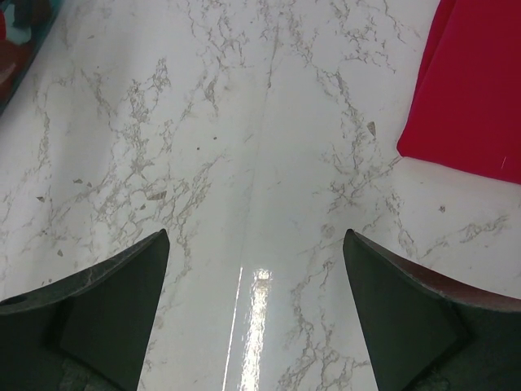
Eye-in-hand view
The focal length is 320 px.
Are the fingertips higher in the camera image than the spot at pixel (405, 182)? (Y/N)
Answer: N.
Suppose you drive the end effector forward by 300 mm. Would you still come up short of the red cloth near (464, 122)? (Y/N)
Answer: N
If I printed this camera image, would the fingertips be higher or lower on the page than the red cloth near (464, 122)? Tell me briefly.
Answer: The fingertips are lower in the camera image.
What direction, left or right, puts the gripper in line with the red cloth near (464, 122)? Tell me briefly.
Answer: Easy: right.
